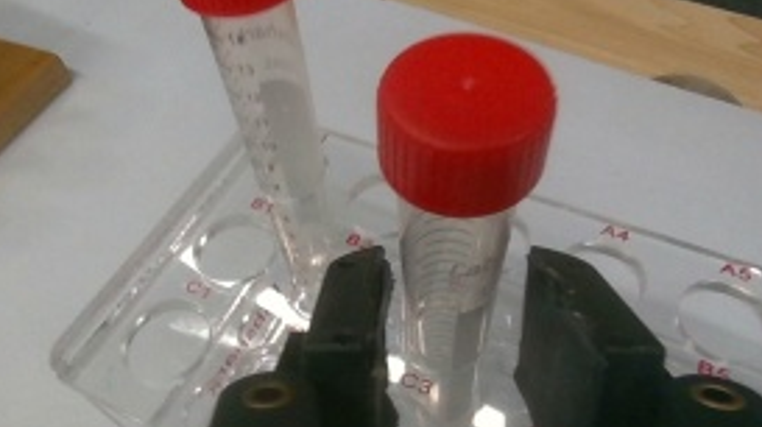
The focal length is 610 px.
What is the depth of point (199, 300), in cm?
12.3
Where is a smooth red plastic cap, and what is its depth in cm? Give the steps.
Position in the image: (467, 93)
Endpoints: (378, 125), (551, 125)
Size in the image = 551 − 378 = 173 px
Physical size ≈ 1.9 cm
Distance from the camera = focal length × physical size / size in the image = 610 × 1.9 / 173 = 6.7 cm
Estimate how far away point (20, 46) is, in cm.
26.8
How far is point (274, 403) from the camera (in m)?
0.069
